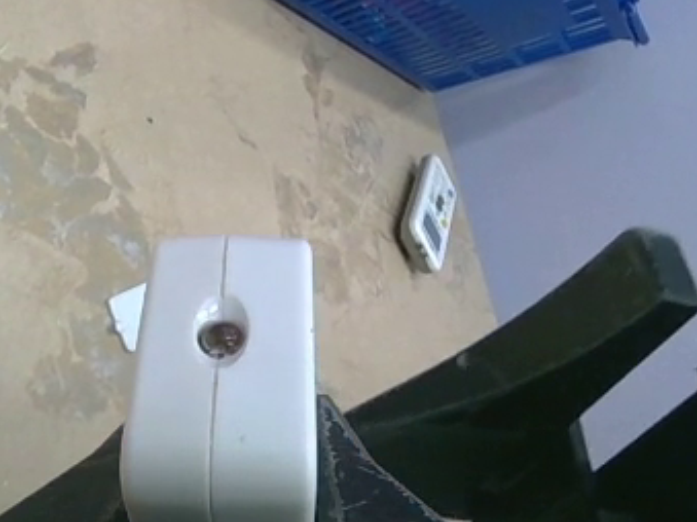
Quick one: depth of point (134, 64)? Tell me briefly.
Along the camera's viewing axis, point (134, 64) is 15.3in out.
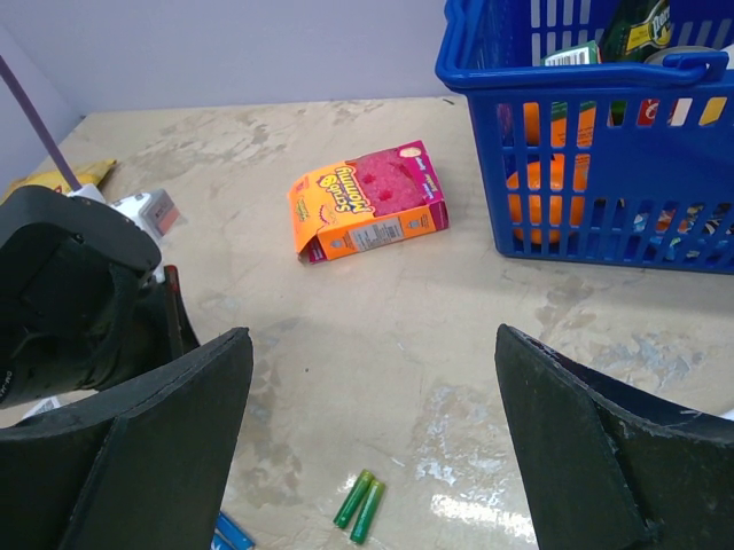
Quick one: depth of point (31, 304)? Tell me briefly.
Along the camera's viewing axis, point (31, 304) is 8.7in out.
